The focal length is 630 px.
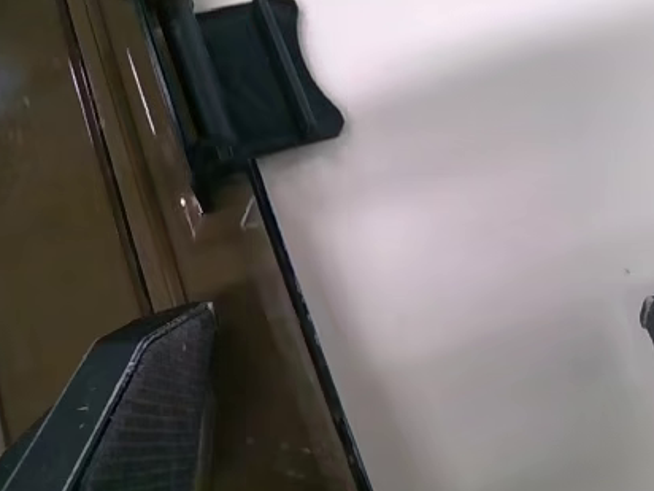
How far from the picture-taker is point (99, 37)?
122mm

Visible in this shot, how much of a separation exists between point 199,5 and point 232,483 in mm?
91

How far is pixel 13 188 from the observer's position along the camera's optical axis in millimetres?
113

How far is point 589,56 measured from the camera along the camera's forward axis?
5.05 inches

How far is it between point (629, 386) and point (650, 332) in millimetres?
11

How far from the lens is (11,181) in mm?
113

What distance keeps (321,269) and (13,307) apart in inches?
2.05

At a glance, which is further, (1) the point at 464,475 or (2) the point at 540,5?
(2) the point at 540,5

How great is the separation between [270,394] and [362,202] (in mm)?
39

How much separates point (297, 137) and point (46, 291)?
5.1cm

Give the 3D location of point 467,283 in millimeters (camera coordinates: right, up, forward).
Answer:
(25, -7, 112)

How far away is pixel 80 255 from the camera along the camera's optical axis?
0.108 m

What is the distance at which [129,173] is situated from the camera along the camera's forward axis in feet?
0.370

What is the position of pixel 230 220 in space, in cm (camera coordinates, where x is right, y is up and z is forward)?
(-1.7, 0.4, 11.1)

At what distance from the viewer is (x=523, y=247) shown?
0.115 meters

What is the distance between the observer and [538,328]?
0.109 m

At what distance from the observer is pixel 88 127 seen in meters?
0.116

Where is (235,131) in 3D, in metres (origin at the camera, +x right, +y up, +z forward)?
(-0.016, 0.020, 0.114)
